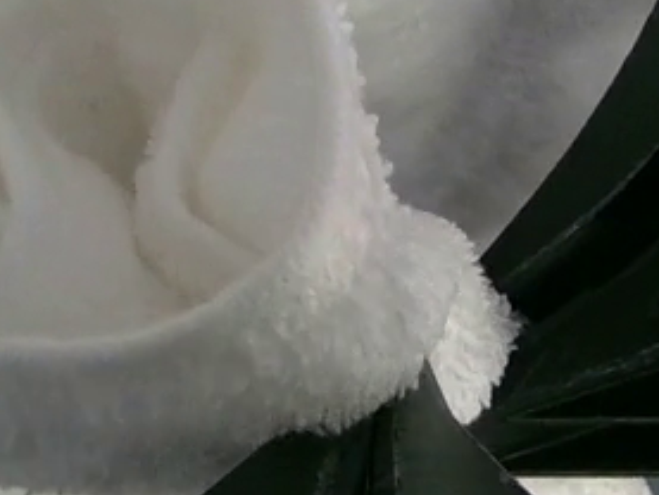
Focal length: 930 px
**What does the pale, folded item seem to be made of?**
It seems to be made of a soft, fluffy fabric with a fuzzy pile.

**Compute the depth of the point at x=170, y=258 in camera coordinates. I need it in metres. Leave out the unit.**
0.118

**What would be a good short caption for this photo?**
Fluffy white fabric near dark gripper fingers

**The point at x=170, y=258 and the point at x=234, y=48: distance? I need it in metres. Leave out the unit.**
0.028

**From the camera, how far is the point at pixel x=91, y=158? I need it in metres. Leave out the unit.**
0.125

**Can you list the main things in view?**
There is folded, fuzzy white fabric, dark gripper parts, and a pale surface at the bottom edge.

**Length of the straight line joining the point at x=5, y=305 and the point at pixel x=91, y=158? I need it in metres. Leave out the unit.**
0.021

